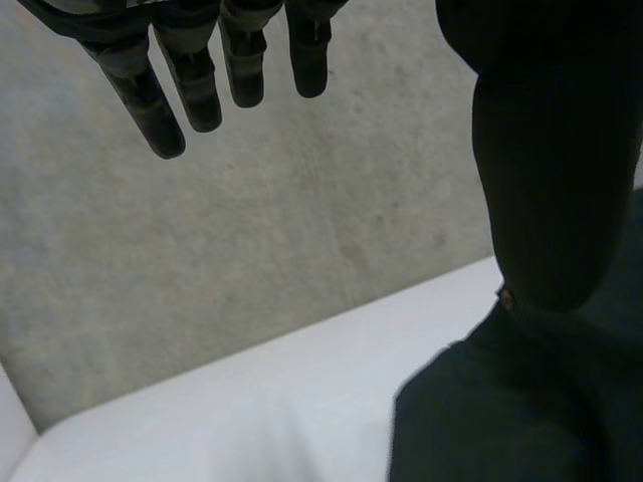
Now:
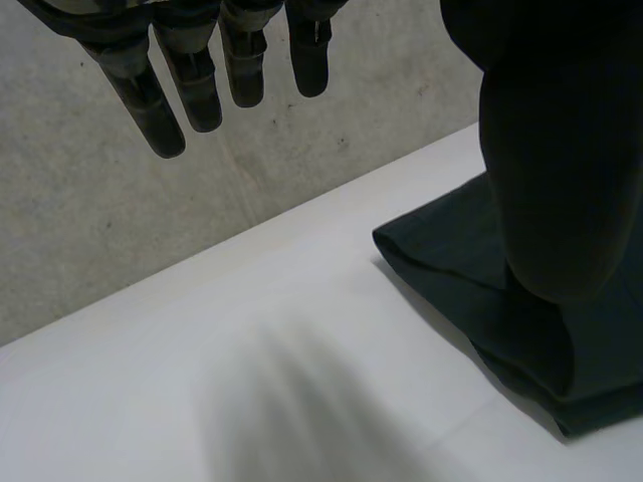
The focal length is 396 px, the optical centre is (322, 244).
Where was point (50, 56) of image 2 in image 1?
[208, 161]
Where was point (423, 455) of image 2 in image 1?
out of view
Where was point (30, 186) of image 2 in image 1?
[175, 262]
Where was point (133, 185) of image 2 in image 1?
[253, 266]
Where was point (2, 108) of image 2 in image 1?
[167, 201]
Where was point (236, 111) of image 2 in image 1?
[348, 208]
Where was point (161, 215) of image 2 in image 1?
[272, 293]
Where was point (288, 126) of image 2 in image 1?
[392, 222]
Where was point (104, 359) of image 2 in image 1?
[221, 429]
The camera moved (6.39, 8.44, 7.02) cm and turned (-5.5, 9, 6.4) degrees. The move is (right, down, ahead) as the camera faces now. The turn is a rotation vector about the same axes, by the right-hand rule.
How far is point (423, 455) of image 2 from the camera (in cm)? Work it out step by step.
Match in image 1: out of view, so can't triangulate
Depth ≈ 27.4 cm
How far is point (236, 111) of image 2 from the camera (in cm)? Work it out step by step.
Match in image 1: (348, 208)
Lens distortion: small
Without the rotation = (348, 208) rotated by (5.5, -9, -6.4) degrees = (279, 170)
Disparity in y = 170 − 111 = 59 px
Pixels from centre = 170 − 244 = -74 px
Depth = (focal length × move down − pixels from centre × move ahead) / disparity = (396 × 8.44 − (-74) × 7.02) / 59 = (3342.24 − (-519.48)) / 59 = 3861.72 / 59 = 65.5 cm
